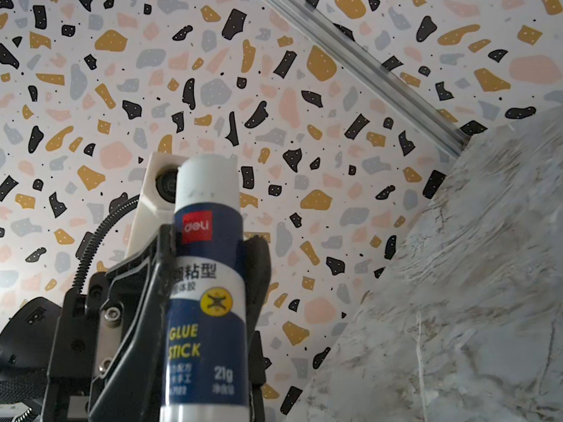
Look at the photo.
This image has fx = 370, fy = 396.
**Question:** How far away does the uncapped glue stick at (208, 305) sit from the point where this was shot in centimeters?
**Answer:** The depth is 10.1cm.

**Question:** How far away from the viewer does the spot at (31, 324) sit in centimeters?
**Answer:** Maybe 20.8cm.

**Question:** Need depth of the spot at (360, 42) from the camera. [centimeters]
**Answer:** It's about 76.4cm away.

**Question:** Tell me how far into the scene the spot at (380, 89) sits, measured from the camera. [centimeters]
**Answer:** Estimated at 79.4cm.

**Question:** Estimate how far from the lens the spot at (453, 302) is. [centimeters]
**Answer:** The depth is 51.4cm.

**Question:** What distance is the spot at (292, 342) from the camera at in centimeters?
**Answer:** I'd estimate 73.7cm.

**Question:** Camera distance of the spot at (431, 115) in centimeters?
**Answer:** 80.3cm from the camera.

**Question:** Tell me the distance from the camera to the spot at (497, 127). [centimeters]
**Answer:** Depth: 72.1cm.

